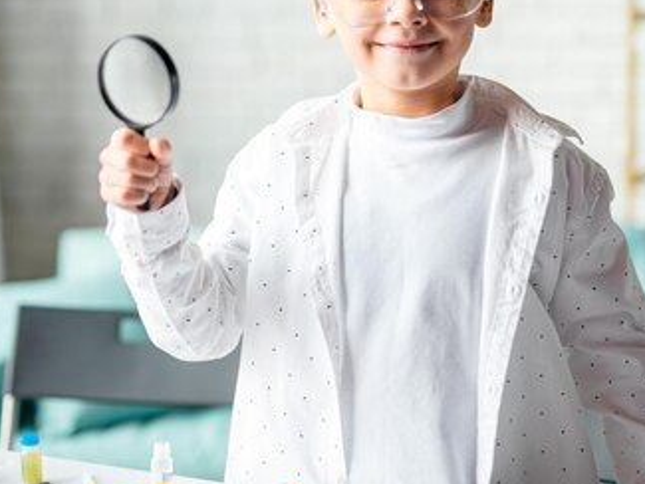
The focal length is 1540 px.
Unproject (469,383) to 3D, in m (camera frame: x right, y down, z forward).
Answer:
(0.17, 0.16, 1.77)

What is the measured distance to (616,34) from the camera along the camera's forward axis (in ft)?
14.1

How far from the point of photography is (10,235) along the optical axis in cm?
499

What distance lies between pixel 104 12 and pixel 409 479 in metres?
3.27

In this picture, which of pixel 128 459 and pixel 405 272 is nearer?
pixel 405 272

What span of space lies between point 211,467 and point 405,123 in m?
1.63

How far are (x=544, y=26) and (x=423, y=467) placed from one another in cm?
276

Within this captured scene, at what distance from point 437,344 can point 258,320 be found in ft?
0.74

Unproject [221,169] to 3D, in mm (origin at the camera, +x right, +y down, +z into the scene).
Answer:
(-308, -220, 4687)

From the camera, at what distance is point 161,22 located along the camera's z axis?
15.5 ft

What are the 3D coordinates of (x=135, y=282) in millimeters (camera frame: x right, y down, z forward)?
(-205, 45, 1690)

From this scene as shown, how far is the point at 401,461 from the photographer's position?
1765mm

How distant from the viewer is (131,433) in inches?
133

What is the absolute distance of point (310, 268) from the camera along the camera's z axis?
181cm

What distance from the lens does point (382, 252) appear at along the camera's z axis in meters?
1.80

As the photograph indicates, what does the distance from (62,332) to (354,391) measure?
34.2 inches

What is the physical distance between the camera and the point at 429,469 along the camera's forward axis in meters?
1.76

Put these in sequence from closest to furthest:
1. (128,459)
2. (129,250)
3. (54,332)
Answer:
1. (129,250)
2. (54,332)
3. (128,459)

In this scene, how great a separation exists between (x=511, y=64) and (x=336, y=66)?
516 millimetres

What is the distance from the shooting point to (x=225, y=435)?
11.0ft

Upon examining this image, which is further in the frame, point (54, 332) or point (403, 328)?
point (54, 332)

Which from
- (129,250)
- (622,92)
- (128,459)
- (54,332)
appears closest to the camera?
(129,250)

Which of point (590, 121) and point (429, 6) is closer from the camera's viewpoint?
point (429, 6)
